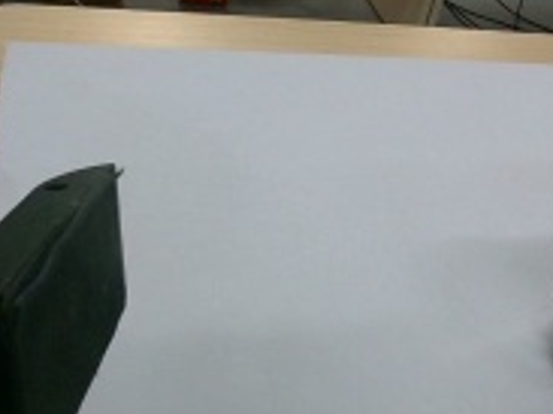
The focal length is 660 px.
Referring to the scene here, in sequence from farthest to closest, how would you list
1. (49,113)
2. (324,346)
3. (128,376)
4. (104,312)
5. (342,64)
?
(342,64), (49,113), (324,346), (128,376), (104,312)

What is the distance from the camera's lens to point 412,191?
319 mm

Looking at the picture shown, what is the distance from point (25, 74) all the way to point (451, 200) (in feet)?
0.76

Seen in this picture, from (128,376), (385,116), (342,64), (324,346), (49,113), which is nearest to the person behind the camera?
(128,376)

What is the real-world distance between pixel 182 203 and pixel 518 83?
0.25 m

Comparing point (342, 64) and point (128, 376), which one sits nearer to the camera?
point (128, 376)

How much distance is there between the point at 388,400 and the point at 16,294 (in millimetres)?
184

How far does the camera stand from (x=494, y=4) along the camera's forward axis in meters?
2.18

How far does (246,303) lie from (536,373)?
0.367ft

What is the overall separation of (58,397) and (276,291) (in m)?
0.18

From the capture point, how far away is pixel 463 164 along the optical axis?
0.34 meters

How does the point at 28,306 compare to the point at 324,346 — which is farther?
the point at 324,346

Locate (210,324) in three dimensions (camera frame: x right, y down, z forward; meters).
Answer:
(-0.024, 0.043, 0.245)

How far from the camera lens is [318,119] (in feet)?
1.17

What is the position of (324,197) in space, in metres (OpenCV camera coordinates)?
(0.023, -0.005, 0.307)

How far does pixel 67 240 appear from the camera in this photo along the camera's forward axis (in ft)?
0.26

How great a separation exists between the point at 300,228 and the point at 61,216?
21.0cm

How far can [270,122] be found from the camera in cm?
34.7

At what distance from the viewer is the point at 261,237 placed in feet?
0.93

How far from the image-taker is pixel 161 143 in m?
0.32

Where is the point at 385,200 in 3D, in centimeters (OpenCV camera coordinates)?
(5.2, -0.3, 31.1)

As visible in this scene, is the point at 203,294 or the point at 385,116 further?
the point at 385,116

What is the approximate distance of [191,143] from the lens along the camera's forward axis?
325 mm
